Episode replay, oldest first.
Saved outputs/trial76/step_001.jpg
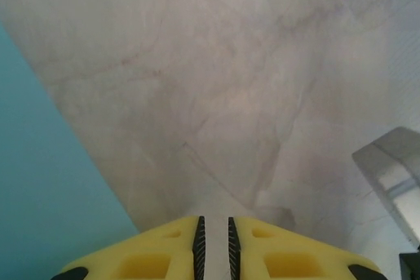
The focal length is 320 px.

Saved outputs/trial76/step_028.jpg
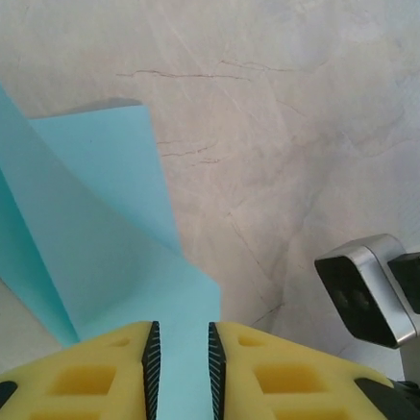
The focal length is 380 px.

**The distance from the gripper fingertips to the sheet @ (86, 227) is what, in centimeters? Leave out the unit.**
5.1

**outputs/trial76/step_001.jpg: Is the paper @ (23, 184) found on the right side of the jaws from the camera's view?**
No.

